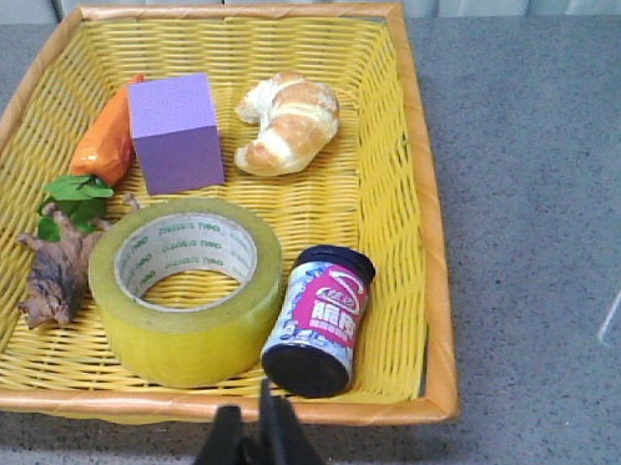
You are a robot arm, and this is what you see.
Input: Suppose the image is cut down the middle and the two halves trade places. Would the tape then sit in the right-hand half?
Output: Yes
Input: From which side should air be blown at the ginger-like root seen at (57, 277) to move it toward the photo's middle, right or left?
Output: Left
Input: Would the ginger-like root be in the half of this photo touching the neighbouring image if the neighbour went on the right?
Output: No
Input: Scanning this image left to right, as in English, would you reach the purple cube seen at (171, 110) before or after the centre?
Output: Before
